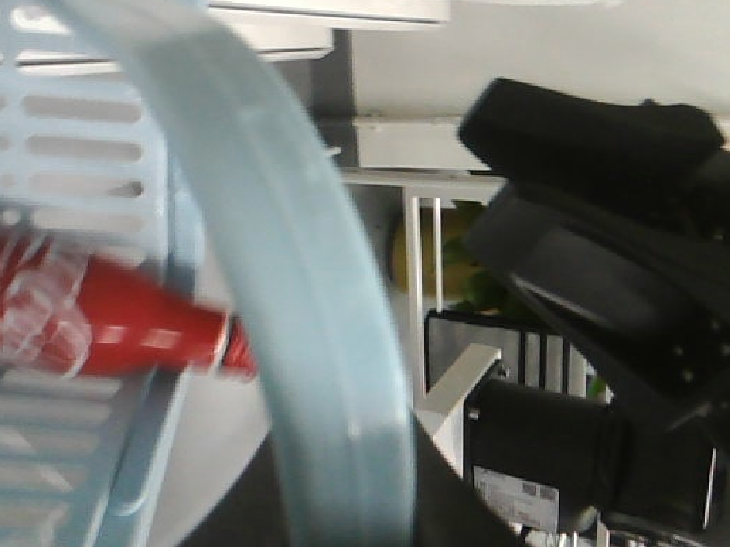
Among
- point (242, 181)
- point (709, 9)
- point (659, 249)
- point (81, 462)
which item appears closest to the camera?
point (242, 181)

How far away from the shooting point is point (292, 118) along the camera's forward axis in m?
0.079

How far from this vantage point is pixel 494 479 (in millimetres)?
505

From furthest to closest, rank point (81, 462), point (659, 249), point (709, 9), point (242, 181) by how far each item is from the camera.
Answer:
1. point (709, 9)
2. point (81, 462)
3. point (659, 249)
4. point (242, 181)

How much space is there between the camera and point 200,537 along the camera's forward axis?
0.077m

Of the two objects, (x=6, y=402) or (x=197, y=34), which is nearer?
(x=197, y=34)

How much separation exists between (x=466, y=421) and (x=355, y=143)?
93.8 cm

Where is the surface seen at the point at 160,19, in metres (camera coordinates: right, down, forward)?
(-0.026, -0.032, 0.088)

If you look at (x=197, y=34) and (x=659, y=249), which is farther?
(x=659, y=249)

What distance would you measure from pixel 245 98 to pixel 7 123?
0.244 m

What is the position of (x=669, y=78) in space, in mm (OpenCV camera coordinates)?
(470, -302, 1100)

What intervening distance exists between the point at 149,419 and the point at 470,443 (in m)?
0.300

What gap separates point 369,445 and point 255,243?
2.5cm

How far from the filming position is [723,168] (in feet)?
0.707

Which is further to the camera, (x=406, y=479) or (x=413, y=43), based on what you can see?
(x=413, y=43)

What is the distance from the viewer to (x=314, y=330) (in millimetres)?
74

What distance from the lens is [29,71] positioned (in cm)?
27.2

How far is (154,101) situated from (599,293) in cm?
13.7

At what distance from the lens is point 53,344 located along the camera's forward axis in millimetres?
255

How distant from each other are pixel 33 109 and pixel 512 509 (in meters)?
0.403

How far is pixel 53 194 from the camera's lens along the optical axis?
287 mm

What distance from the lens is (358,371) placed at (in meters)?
0.075

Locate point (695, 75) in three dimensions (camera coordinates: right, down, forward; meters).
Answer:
(0.502, -0.302, 1.086)
